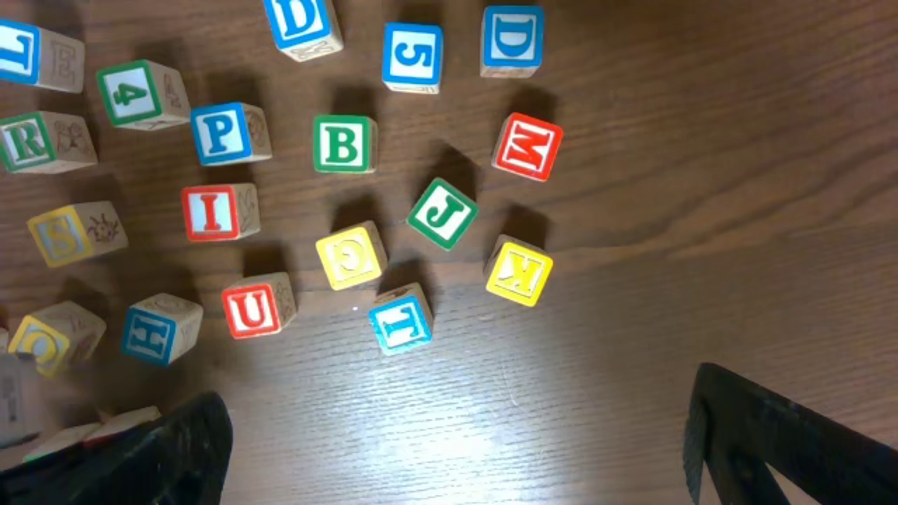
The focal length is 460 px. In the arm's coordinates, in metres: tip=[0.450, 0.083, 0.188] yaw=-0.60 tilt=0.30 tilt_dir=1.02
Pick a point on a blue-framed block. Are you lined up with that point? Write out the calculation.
Blue-framed block: pixel (394, 27)
Going straight down, the gripper lands at: (451, 266)
Gap right in the picture ~ -0.030 m
Gap up in the picture ~ 0.131 m
Picture right, in the arm's axes = (cos(yaw), sin(yaw)) = (cos(-0.60), sin(-0.60)) = (0.825, -0.565)
Picture up, in the arm's axes = (-sin(yaw), cos(yaw)) = (0.565, 0.825)
Move = gap right * picture right + gap up * picture up = -0.030 * (0.825, -0.565) + 0.131 * (0.565, 0.825) = (0.049, 0.125) m
Goal = tip + move = (0.450, 0.083) + (0.049, 0.125) = (0.499, 0.208) m
Distance to move = sqrt(0.049**2 + 0.125**2) = 0.134 m
Lined up (within 0.02 m)? 0.134 >= 0.02, so no
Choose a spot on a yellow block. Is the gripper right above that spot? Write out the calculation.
Yellow block: pixel (522, 265)
Going straight down, the gripper lands at: (451, 266)
Gap right in the picture ~ 0.040 m
Gap up in the picture ~ 0.005 m
Picture right, in the arm's axes = (cos(yaw), sin(yaw)) = (cos(-0.60), sin(-0.60)) = (0.825, -0.565)
Picture up, in the arm's axes = (-sin(yaw), cos(yaw)) = (0.565, 0.825)
Move = gap right * picture right + gap up * picture up = 0.040 * (0.825, -0.565) + 0.005 * (0.565, 0.825) = (0.036, -0.018) m
Goal = tip + move = (0.450, 0.083) + (0.036, -0.018) = (0.486, 0.065) m
Distance to move = sqrt(0.036**2 + (-0.018)**2) = 0.040 m
Lined up (within 0.02 m)? 0.040 >= 0.02, so no
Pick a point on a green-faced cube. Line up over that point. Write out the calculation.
Green-faced cube: pixel (444, 212)
Going straight down, the gripper lands at: (451, 266)
Gap right in the picture ~ -0.004 m
Gap up in the picture ~ 0.035 m
Picture right, in the arm's axes = (cos(yaw), sin(yaw)) = (cos(-0.60), sin(-0.60)) = (0.825, -0.565)
Picture up, in the arm's axes = (-sin(yaw), cos(yaw)) = (0.565, 0.825)
Move = gap right * picture right + gap up * picture up = -0.004 * (0.825, -0.565) + 0.035 * (0.565, 0.825) = (0.016, 0.031) m
Goal = tip + move = (0.450, 0.083) + (0.016, 0.031) = (0.466, 0.114) m
Distance to move = sqrt(0.016**2 + 0.031**2) = 0.035 m
Already lined up (within 0.02 m)? 0.035 >= 0.02, so no
